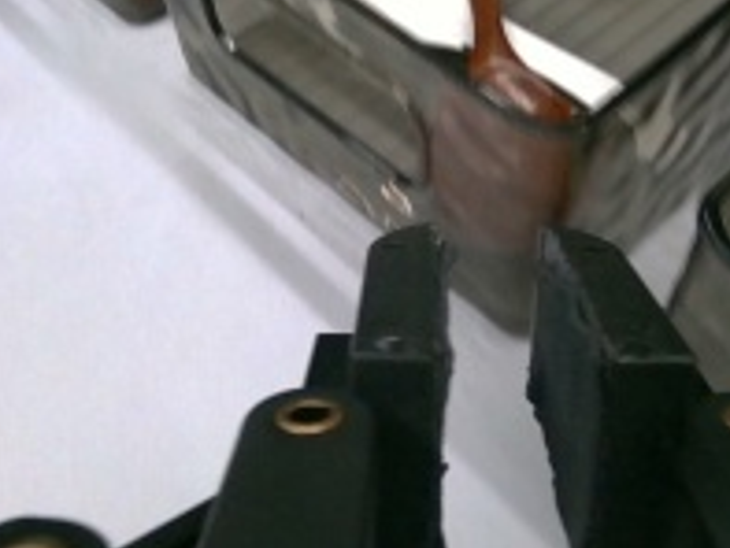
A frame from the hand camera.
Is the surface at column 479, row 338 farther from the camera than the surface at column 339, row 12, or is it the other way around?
The surface at column 479, row 338

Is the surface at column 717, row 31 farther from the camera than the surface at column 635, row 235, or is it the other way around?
The surface at column 635, row 235

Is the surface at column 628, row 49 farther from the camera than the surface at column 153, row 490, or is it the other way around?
The surface at column 628, row 49

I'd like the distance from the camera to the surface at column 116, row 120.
Roughly 10.0 inches

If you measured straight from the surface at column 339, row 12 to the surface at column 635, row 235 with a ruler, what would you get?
Roughly 3.7 inches

